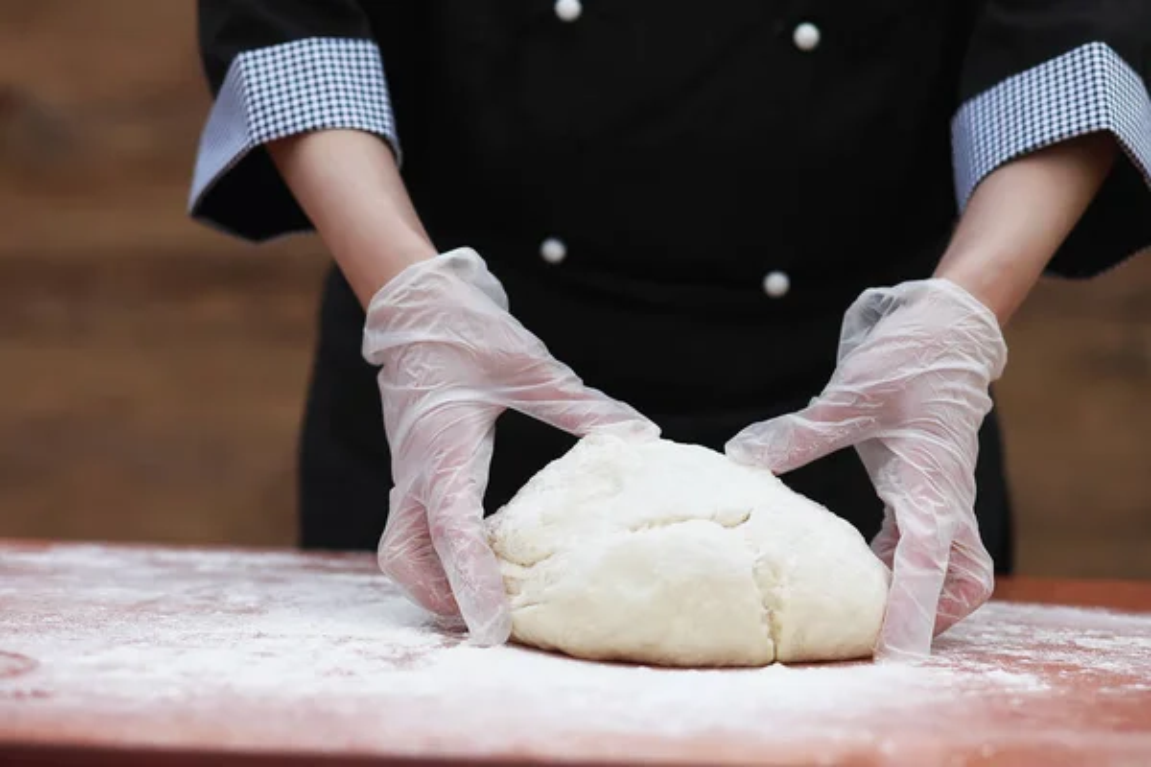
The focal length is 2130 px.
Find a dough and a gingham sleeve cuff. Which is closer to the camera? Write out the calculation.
Dough: pixel (683, 562), depth ≈ 98.6 cm
Gingham sleeve cuff: pixel (282, 114), depth ≈ 115.9 cm
Compare the depths: 98.6 < 115.9
Closer to the camera: dough
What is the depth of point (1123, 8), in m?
1.172
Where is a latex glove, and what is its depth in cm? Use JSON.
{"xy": [455, 426], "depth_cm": 105.0}
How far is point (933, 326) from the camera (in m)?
1.049
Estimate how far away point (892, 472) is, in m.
1.052
